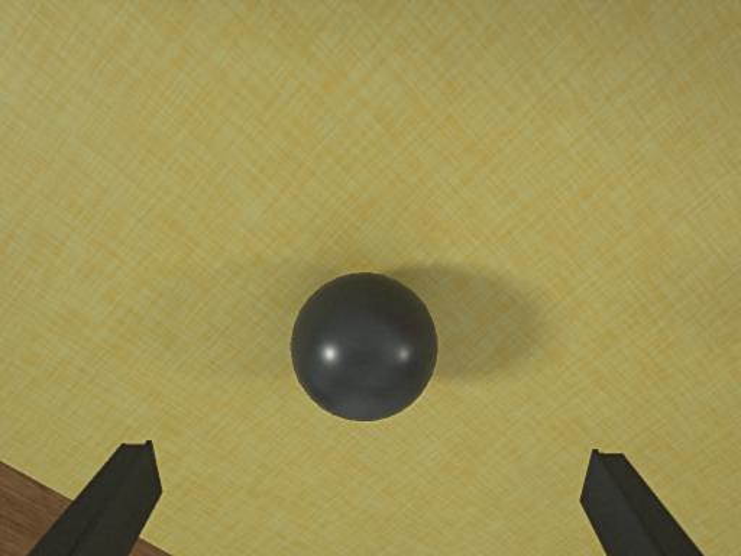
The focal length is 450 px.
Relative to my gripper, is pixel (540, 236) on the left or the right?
Right, no doubt.
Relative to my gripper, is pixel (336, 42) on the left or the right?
Left, no doubt.
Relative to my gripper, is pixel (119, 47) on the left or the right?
Left, no doubt.
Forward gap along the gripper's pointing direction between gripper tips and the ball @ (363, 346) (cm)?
Around 10 cm to go.
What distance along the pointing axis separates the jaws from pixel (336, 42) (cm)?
About 17 cm, forward only.
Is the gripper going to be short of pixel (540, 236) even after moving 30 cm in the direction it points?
nope
